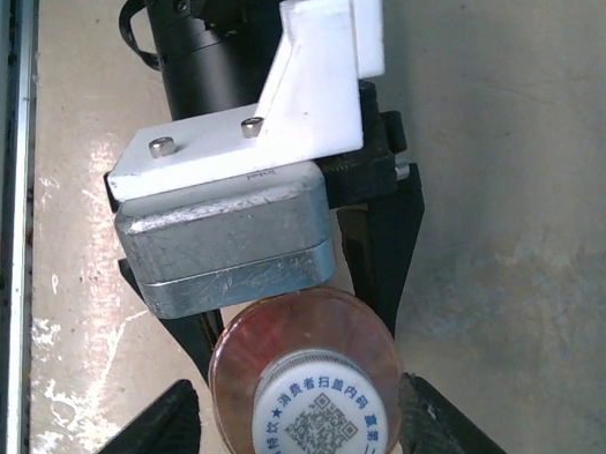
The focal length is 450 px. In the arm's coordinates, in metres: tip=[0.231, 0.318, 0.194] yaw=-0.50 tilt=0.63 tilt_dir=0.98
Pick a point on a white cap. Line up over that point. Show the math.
White cap: pixel (319, 425)
Going straight down, the gripper lands at: (298, 399)
Offset right in the picture ≈ 0.004 m
Offset up in the picture ≈ -0.006 m
Picture right, in the arm's axes = (cos(yaw), sin(yaw)) = (cos(-0.50), sin(-0.50)) = (0.878, -0.479)
Picture up, in the arm's axes = (-sin(yaw), cos(yaw)) = (0.479, 0.878)
Move = offset right × picture right + offset up × picture up = 0.004 × (0.878, -0.479) + (-0.006) × (0.479, 0.878) = (0.001, -0.007) m
Target = tip + move = (0.231, 0.318) + (0.001, -0.007) = (0.232, 0.311) m
Length of the move = √(0.001² + (-0.007)²) = 0.007 m
Lined up already (within 0.02 m)? 0.007 < 0.02, so yes
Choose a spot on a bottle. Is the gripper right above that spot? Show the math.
Bottle: pixel (306, 370)
Going straight down, the gripper lands at: (298, 399)
Offset right in the picture ≈ 0.002 m
Offset up in the picture ≈ 0.007 m
Picture right, in the arm's axes = (cos(yaw), sin(yaw)) = (cos(-0.50), sin(-0.50)) = (0.878, -0.479)
Picture up, in the arm's axes = (-sin(yaw), cos(yaw)) = (0.479, 0.878)
Move = offset right × picture right + offset up × picture up = 0.002 × (0.878, -0.479) + 0.007 × (0.479, 0.878) = (0.005, 0.005) m
Target = tip + move = (0.231, 0.318) + (0.005, 0.005) = (0.236, 0.323) m
Length of the move = √(0.005² + 0.005²) = 0.007 m
Lined up (within 0.02 m)? 0.007 < 0.02, so yes
